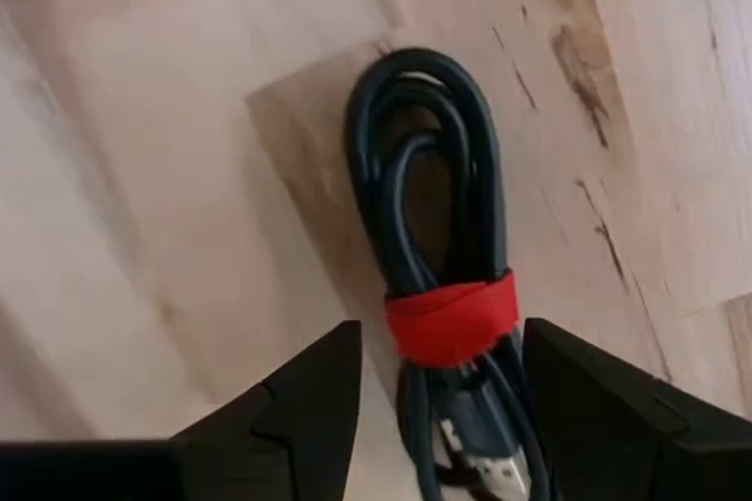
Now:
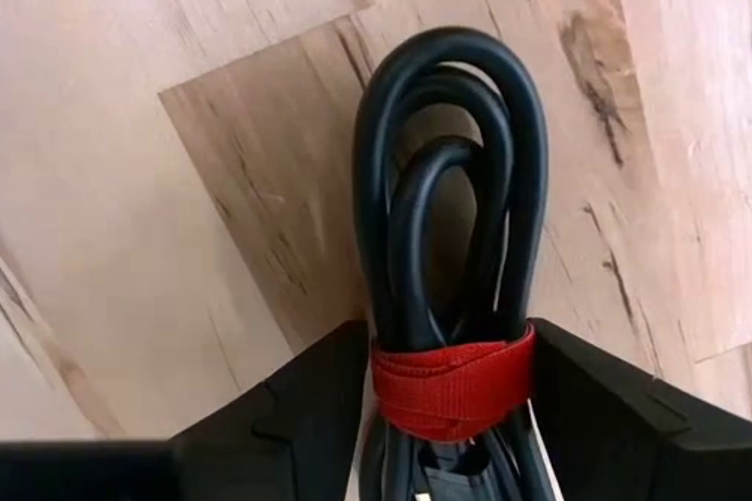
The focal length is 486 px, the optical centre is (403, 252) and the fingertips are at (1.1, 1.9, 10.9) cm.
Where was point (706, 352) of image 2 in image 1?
[691, 307]
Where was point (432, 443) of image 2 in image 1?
[440, 369]
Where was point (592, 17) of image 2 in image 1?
[577, 27]
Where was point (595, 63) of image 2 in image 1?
[581, 64]
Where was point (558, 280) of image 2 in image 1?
[555, 242]
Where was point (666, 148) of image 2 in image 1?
[644, 132]
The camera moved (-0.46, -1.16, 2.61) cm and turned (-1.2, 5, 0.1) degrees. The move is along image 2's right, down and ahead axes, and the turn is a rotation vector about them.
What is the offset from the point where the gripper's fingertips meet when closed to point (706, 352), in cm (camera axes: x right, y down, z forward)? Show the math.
Match in image 1: (691, 307)
Lens distortion: small
Without the rotation = (691, 307) rotated by (1.2, -5, -0.1) degrees = (636, 294)
Shift in x = 636 - 706 = -70 px
Pixels from centre = 636 - 403 = 233 px
Depth = (focal length · move right - pixels from centre · move ahead) / shift = (486 · (-0.46) - 233 · 2.61) / (-70) = (-223.56 - 608.13) / (-70) = -831.69 / (-70) = 11.9 cm
Right of the camera = (x - centre x) · depth / focal length = (706 - 403) · 11.9 / 486 = 7.4 cm
Down from the camera = (y - centre y) · depth / focal length = (352 - 252) · 11.9 / 486 = 2.4 cm
From the fingertips = (right, down, depth) - fingertips = (7.4, 2.4, 11.9) - (1.1, 1.9, 10.9) = (6.3, 0.5, 1.0) cm
Between the fingers? no
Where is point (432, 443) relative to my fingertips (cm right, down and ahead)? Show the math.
Match in image 1: (440, 369)
Lens distortion: small
Without the rotation = (440, 369) rotated by (1.2, -5, -0.1) degrees = (398, 358)
Shift in y = 358 - 443 = -85 px
Pixels from centre = 358 - 252 = 106 px
Depth = (focal length · move down - pixels from centre · move ahead) / shift = (486 · (-1.16) - 106 · 2.61) / (-85) = (-563.76 - 276.66) / (-85) = -840.42 / (-85) = 9.9 cm
Right of the camera = (x - centre x) · depth / focal length = (432 - 403) · 9.9 / 486 = 0.6 cm
Down from the camera = (y - centre y) · depth / focal length = (443 - 252) · 9.9 / 486 = 3.9 cm
From the fingertips = (right, down, depth) - fingertips = (0.6, 3.9, 9.9) - (1.1, 1.9, 10.9) = (-0.5, 2.0, -1.0) cm
Between the fingers? maybe
